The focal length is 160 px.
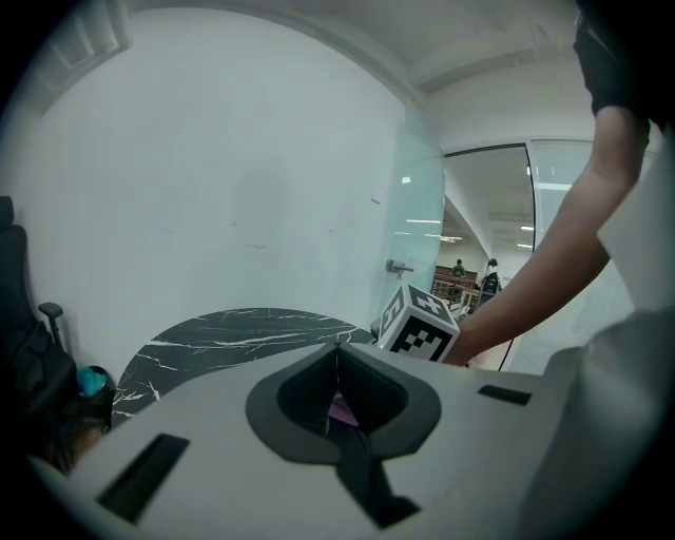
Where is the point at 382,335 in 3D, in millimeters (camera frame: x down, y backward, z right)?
(74, -163, 50)

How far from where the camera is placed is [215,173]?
0.506 meters

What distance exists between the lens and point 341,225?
2.862 feet

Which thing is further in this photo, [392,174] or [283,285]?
[392,174]

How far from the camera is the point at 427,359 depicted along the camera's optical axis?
0.131 meters

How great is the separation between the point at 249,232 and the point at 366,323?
0.917 meters

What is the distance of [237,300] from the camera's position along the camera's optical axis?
0.626 m

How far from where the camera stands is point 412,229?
3.983 ft

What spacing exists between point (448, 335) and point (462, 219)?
355.5 centimetres

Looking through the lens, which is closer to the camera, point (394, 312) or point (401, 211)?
point (394, 312)

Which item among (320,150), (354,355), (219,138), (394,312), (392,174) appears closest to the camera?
(354,355)

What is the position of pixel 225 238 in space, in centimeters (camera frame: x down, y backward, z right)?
(-12.0, -57.5, -45.9)

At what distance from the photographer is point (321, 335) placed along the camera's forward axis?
1.823 feet

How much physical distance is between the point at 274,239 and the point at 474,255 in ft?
18.031

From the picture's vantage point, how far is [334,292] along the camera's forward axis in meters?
0.905

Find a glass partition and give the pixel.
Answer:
[422, 232]

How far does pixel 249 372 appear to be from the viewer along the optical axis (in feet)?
0.214

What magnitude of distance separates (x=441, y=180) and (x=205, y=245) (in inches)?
78.42
